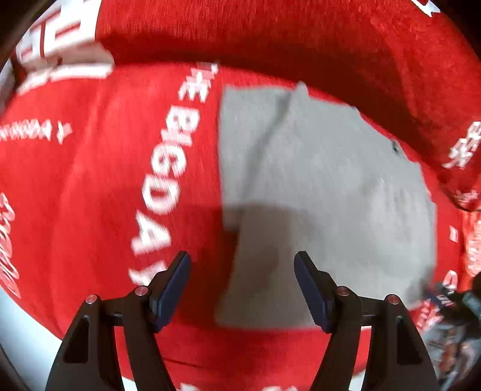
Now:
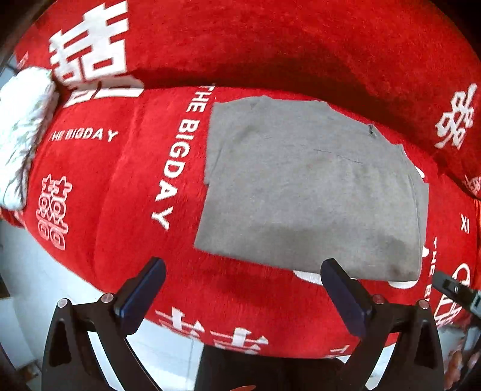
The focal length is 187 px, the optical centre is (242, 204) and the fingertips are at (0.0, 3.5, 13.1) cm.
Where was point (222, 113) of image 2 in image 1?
[239, 107]
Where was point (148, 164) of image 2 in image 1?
[118, 181]
